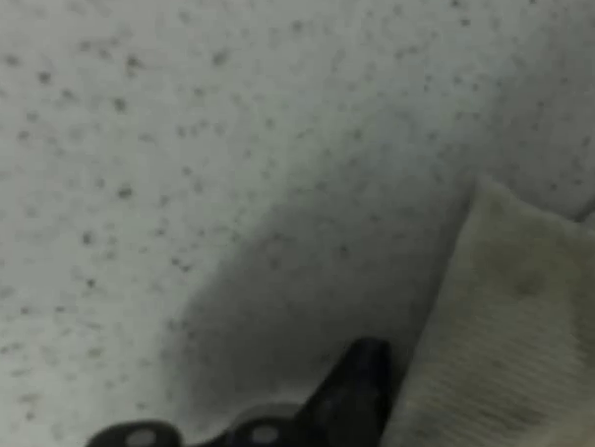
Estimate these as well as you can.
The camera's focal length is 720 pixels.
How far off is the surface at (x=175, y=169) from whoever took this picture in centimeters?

Approx. 12.4 centimetres

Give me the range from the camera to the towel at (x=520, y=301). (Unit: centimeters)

Approx. 15.4 centimetres

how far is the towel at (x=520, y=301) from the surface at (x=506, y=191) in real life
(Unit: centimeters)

Approx. 2.5 centimetres

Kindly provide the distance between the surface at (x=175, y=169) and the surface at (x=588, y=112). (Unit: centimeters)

Approx. 8.6 centimetres

